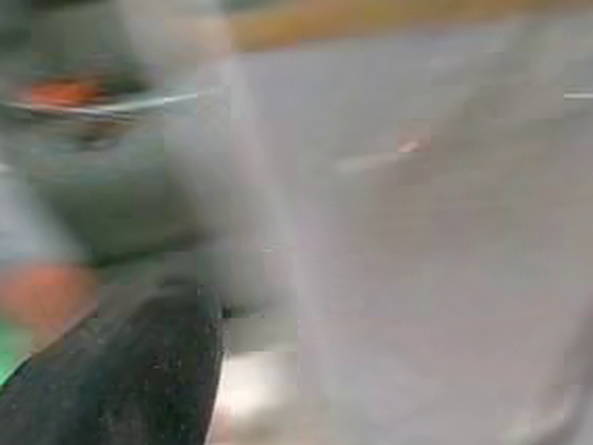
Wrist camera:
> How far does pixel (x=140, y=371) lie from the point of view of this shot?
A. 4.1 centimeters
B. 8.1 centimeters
B. 8.1 centimeters
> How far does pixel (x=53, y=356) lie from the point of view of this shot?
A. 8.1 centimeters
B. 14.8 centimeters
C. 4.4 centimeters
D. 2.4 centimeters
A. 8.1 centimeters
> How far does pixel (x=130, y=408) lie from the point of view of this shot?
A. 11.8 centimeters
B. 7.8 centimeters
B. 7.8 centimeters
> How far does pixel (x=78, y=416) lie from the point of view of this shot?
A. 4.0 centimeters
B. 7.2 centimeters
B. 7.2 centimeters
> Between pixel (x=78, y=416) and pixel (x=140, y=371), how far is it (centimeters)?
1.0 centimeters
